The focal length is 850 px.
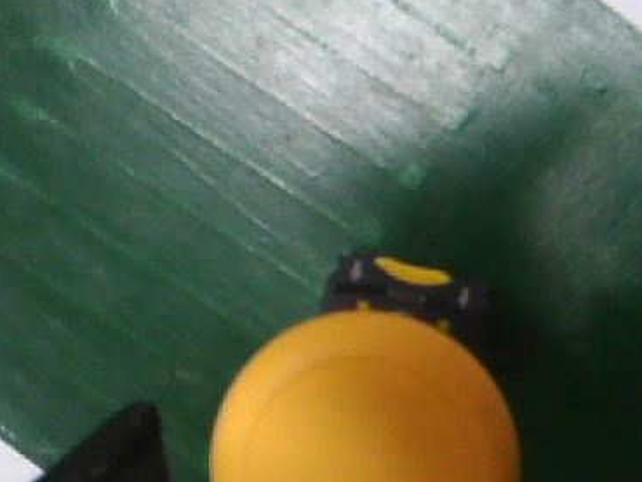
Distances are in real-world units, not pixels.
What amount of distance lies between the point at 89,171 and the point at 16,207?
1.8 cm

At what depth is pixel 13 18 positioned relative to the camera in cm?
18.6

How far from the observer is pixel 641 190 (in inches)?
6.62

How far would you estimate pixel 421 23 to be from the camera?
17.2 cm

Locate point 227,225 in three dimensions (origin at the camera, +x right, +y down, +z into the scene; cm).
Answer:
(-2.0, -0.3, 18.3)

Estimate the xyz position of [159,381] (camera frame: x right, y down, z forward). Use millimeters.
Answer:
(-34, 30, 188)

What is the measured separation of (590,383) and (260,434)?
9.0 centimetres

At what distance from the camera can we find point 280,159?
0.589ft

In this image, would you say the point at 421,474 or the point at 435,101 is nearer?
the point at 421,474

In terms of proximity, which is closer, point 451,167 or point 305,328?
point 305,328

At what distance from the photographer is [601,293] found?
0.171 meters

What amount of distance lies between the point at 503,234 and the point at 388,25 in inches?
1.92

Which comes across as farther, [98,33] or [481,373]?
[98,33]

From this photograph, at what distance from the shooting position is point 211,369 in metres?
0.186

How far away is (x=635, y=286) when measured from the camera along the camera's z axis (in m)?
0.170

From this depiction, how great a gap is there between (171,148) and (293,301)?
0.041 meters

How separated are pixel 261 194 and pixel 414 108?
0.120 feet

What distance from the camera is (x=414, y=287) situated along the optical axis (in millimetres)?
165

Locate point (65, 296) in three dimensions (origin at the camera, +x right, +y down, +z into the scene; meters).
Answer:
(-0.054, 0.012, 0.189)

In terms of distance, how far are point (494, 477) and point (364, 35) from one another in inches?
3.84

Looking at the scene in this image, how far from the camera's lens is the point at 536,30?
0.552 ft
